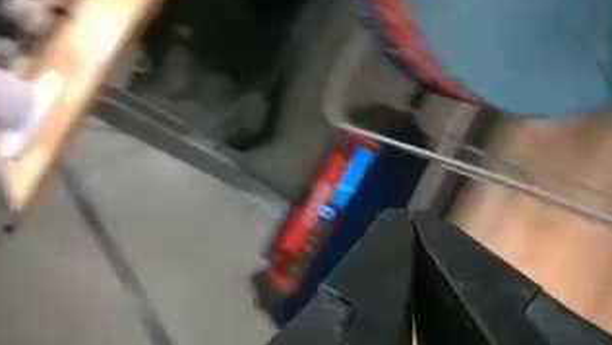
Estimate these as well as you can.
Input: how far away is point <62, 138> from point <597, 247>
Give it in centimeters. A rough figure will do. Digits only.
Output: 143
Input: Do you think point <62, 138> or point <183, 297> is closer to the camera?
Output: point <62, 138>
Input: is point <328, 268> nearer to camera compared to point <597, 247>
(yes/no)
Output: no
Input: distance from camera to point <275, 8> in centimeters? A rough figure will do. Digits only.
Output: 245
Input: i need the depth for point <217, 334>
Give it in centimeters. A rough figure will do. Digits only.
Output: 203
